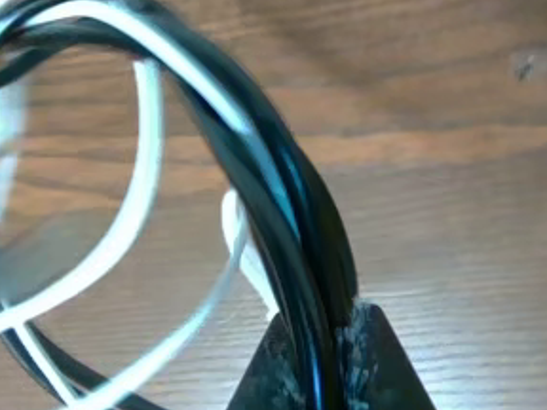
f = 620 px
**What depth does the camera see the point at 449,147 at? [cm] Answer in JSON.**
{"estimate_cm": 28.3}

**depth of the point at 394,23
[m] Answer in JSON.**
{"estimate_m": 0.290}

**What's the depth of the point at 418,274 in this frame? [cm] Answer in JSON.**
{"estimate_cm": 28.8}

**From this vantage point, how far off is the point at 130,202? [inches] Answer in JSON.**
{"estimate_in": 13.1}

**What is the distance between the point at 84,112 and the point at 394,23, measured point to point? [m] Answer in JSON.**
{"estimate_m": 0.173}

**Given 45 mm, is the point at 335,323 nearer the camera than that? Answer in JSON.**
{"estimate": false}

